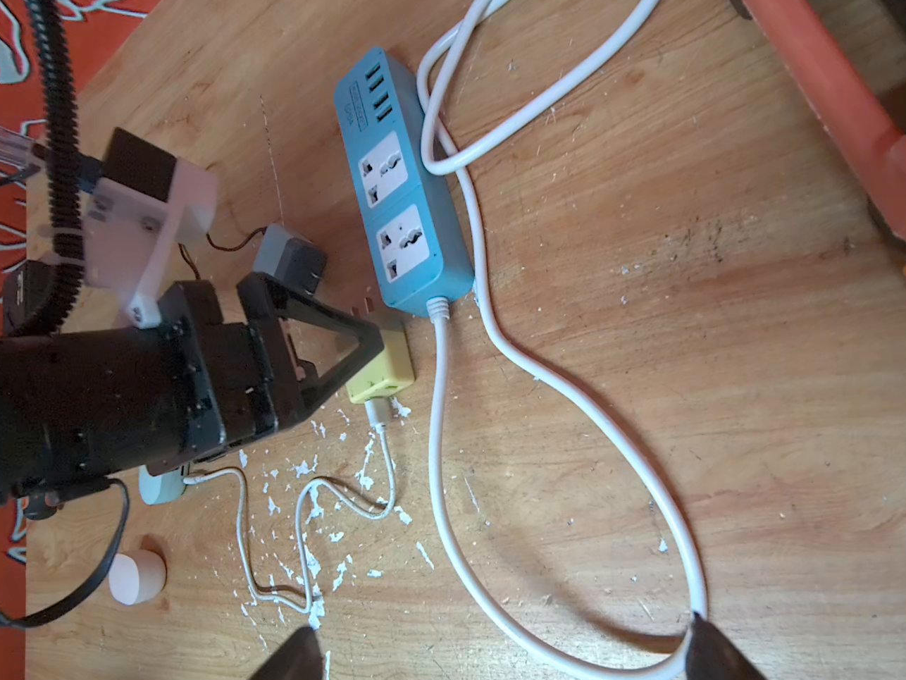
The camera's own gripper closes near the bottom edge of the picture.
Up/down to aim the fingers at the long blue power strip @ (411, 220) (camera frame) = up
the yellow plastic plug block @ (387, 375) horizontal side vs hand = left
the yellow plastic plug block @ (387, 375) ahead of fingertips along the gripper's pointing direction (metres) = 0.205
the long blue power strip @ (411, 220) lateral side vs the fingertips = left
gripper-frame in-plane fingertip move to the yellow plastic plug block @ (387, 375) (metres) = left: 0.077 / down: 0.042
